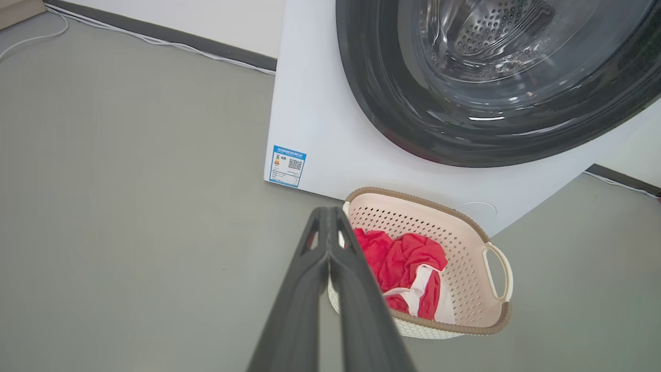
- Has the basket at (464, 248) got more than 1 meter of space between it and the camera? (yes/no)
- No.
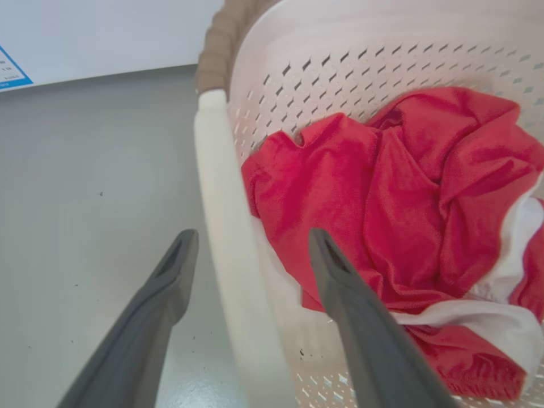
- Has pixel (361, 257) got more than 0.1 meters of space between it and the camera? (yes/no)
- Yes.
